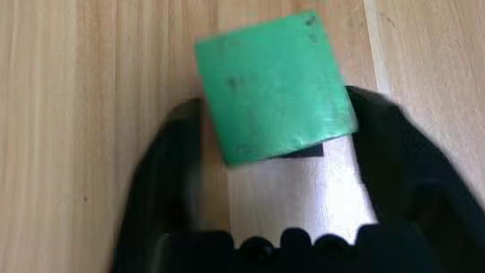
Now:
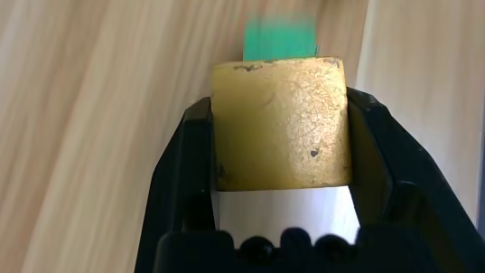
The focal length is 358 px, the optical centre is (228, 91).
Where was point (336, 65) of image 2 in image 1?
moved
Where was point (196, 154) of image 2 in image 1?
on the gripper
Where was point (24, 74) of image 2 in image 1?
out of view
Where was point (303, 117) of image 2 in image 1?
moved
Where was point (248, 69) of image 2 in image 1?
moved
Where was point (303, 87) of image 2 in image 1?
moved
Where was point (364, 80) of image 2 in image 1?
[386, 67]
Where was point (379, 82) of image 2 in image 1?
[407, 64]
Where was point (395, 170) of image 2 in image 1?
on the gripper
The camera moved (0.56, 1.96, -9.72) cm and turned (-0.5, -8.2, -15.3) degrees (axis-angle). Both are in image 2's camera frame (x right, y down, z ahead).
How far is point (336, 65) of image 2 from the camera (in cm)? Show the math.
Same point in image 1: it moved, so can't triangulate
Depth by eye ≈ 11.0 cm
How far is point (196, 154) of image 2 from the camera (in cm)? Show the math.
Same point in image 1: it moves with the camera, so can't triangulate
Depth by eye ≈ 9.3 cm
